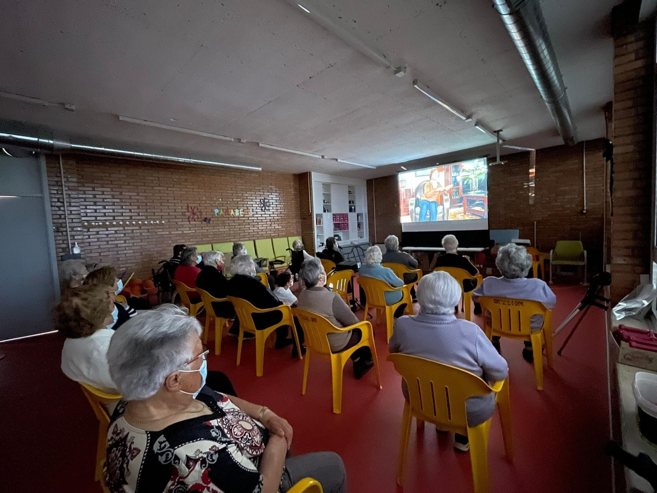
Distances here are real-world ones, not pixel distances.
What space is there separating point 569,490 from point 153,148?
20.7 ft

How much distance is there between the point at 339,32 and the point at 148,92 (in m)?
2.22

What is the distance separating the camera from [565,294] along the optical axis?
16.1 ft

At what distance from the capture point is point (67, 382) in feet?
9.79

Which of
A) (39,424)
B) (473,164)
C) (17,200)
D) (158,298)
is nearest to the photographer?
(39,424)

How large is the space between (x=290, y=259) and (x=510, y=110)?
6.05 meters

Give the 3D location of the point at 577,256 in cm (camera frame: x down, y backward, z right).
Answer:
(22, -596, 528)

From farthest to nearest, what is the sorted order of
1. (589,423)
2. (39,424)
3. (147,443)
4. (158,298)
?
(158,298), (39,424), (589,423), (147,443)

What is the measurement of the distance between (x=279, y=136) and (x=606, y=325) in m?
5.15

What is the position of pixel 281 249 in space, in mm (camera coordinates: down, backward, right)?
(81, -8156, -1373)

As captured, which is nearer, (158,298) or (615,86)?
(615,86)

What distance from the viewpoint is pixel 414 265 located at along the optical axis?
4.28 metres

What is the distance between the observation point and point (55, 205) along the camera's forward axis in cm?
477

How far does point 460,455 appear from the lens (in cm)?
173

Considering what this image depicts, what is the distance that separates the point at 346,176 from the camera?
9711mm

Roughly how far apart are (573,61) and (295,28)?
120 inches

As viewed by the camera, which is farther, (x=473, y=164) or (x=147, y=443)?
(x=473, y=164)

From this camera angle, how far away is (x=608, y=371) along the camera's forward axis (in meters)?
2.47

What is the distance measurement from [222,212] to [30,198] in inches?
132

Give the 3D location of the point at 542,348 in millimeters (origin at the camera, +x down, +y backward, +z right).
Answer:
(989, -2742, 2081)

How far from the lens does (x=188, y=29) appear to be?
216cm

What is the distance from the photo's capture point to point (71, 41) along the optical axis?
2.19 meters

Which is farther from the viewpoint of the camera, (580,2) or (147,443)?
(580,2)
